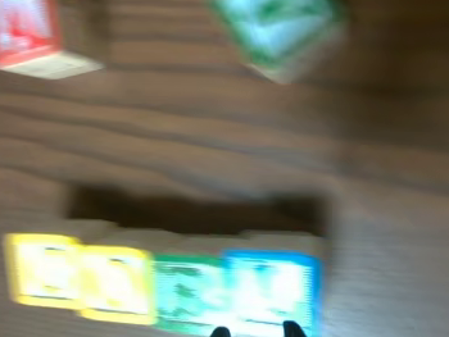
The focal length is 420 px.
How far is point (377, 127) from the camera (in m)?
0.15
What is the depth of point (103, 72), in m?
0.18
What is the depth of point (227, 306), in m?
0.15
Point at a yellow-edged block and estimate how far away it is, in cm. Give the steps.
Location: (40, 254)
Opposite edges: (43, 235), (43, 305)
Apparent size = 305 - 235 = 70 px
Physical size ≈ 2.9 cm
Depth = focal length * physical size / apparent size = 420 * 2.9 / 70 = 17.4 cm
